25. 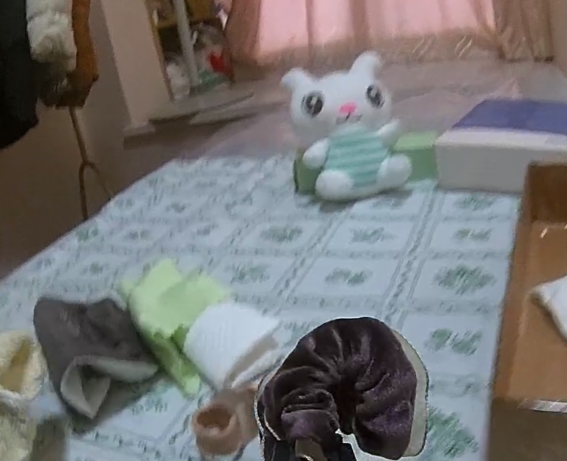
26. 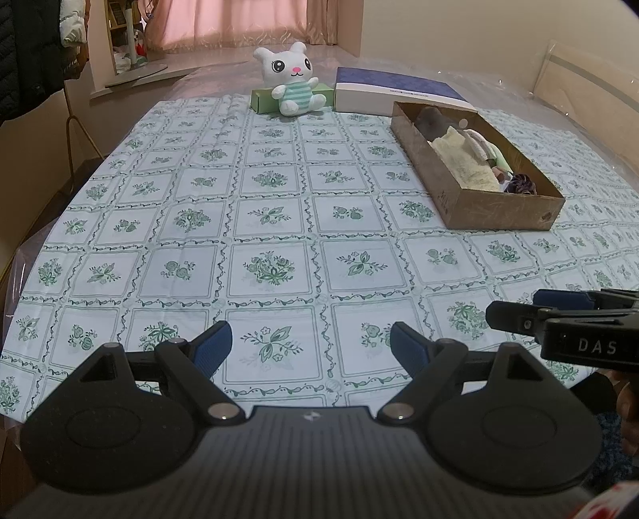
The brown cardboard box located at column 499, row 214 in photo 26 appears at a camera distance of 0.35 m.
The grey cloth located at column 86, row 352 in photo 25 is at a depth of 0.31 m.
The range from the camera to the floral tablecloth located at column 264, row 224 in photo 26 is 0.36 m.
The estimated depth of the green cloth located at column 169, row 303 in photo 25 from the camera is 0.39 m.
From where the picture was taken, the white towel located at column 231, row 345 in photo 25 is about 0.34 m away.
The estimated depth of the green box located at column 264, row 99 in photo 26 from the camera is 0.61 m.
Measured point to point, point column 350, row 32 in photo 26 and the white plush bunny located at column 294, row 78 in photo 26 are 1.21 m apart.
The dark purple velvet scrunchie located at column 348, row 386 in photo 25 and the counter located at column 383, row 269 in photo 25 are 0.31 m apart.
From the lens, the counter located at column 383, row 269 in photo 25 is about 0.44 m away.
